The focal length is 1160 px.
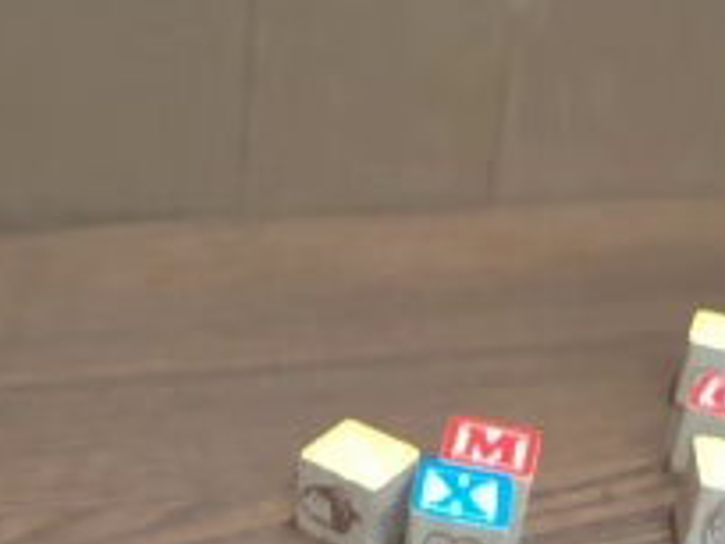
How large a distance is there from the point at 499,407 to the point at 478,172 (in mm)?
227

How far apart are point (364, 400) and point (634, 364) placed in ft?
0.419

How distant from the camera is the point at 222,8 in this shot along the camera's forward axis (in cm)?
59.7

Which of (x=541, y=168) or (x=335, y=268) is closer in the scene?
(x=335, y=268)

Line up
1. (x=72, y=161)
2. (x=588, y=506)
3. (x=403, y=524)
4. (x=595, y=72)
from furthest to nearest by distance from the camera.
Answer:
(x=595, y=72) → (x=72, y=161) → (x=588, y=506) → (x=403, y=524)

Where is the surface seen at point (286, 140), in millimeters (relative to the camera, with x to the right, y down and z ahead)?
(-43, -71, 636)

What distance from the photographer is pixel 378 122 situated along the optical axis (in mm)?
650

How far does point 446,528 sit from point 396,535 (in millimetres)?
34

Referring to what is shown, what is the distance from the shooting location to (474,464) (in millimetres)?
390

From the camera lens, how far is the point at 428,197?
678 millimetres

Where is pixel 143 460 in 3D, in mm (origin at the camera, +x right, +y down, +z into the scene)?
(-81, 70, 421)

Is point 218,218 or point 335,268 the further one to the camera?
point 218,218

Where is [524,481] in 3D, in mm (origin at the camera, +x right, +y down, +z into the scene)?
(51, 69, 387)

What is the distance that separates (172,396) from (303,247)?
6.48 inches

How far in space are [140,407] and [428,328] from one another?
0.484ft

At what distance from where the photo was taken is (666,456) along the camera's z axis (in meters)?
0.464

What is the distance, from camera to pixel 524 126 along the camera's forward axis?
2.228 ft

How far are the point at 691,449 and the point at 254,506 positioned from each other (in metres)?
0.151

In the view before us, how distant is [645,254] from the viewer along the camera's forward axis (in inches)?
25.12

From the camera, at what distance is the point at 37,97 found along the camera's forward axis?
584 millimetres

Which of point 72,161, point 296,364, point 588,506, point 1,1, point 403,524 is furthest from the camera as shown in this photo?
point 72,161

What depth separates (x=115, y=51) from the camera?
1.929ft

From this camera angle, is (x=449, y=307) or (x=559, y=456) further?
(x=449, y=307)
